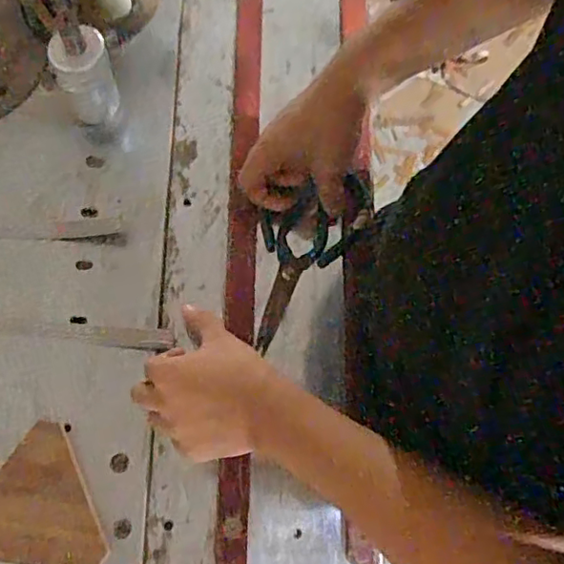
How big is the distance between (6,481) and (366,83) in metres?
0.492

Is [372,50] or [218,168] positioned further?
[218,168]

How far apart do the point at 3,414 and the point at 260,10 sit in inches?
21.61

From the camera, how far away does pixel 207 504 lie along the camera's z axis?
0.547 metres

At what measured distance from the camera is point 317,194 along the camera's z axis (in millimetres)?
615

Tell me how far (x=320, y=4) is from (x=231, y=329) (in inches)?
16.50

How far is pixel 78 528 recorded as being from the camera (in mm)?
509

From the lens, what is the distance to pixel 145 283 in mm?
600

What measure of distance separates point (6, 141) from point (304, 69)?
0.356 meters

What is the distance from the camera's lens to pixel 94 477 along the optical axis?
53.3 cm

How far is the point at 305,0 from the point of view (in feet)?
2.423

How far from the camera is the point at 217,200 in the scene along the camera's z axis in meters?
0.639

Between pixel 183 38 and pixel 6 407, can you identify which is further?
pixel 183 38

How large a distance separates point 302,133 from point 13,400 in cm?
38.4

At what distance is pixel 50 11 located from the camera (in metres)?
0.675

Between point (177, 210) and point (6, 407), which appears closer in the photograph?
point (6, 407)

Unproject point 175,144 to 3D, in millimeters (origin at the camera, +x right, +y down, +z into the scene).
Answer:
(-120, -152, 651)

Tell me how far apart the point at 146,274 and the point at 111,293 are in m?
0.042

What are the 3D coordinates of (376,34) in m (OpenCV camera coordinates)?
(0.076, -0.208, 0.528)

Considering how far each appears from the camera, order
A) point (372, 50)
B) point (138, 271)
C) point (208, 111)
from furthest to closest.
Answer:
point (208, 111) → point (138, 271) → point (372, 50)

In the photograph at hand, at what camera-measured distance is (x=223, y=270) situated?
61.4cm

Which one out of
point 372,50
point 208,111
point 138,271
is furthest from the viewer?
point 208,111

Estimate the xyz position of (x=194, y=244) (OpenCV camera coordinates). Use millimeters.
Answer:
(-95, -39, 621)
